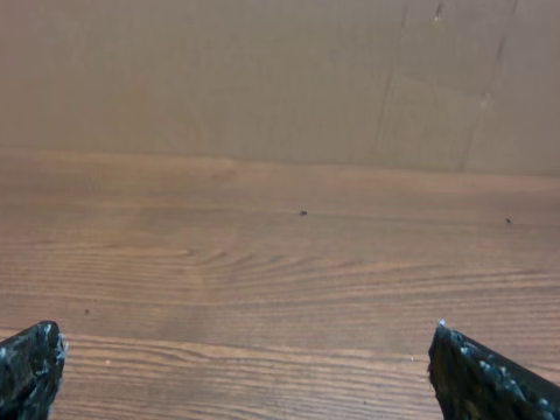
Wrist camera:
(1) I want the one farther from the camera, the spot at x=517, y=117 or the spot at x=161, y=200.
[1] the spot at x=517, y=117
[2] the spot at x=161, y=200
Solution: 1
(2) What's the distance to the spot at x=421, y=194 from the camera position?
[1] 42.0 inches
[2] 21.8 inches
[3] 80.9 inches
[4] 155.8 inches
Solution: 2
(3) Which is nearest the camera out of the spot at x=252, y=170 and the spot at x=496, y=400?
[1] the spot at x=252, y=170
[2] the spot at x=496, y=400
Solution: 2
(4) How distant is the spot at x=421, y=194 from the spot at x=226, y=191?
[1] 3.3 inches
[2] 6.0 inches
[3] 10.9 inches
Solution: 3
